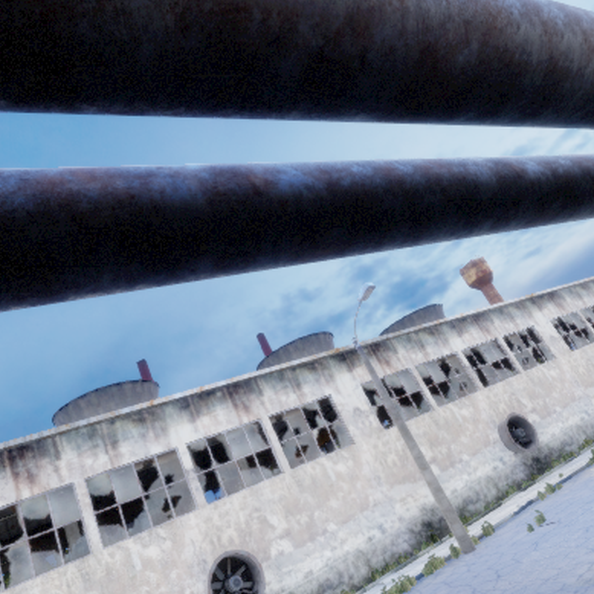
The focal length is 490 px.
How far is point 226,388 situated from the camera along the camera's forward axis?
22224 mm

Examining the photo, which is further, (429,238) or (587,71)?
(429,238)

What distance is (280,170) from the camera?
256 cm

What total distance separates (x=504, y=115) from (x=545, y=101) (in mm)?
222

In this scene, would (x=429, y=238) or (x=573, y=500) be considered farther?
(x=573, y=500)

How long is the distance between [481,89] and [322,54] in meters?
0.88

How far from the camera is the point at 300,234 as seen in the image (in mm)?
2555

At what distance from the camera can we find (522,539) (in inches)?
635

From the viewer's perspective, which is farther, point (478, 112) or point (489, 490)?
point (489, 490)

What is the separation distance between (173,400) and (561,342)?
27545 mm

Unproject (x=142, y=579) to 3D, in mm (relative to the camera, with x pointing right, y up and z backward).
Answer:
(-5512, -10033, -16732)

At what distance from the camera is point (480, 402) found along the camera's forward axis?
93.4 ft

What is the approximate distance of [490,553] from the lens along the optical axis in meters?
16.2

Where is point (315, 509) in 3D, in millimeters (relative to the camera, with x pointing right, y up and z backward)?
(721, -9163, -20834)

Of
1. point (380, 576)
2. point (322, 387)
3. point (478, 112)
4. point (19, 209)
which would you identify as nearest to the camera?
point (19, 209)

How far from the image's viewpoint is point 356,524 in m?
21.2

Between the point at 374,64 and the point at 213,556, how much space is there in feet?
65.2

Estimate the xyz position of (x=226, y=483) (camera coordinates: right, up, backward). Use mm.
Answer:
(-5680, -14806, -38011)

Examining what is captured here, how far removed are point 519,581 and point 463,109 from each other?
1382 centimetres

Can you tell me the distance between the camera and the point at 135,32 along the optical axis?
4.06 feet

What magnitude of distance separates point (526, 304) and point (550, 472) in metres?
12.8

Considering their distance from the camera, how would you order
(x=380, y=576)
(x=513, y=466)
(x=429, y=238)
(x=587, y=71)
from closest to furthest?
1. (x=587, y=71)
2. (x=429, y=238)
3. (x=380, y=576)
4. (x=513, y=466)

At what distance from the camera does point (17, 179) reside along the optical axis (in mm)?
1860
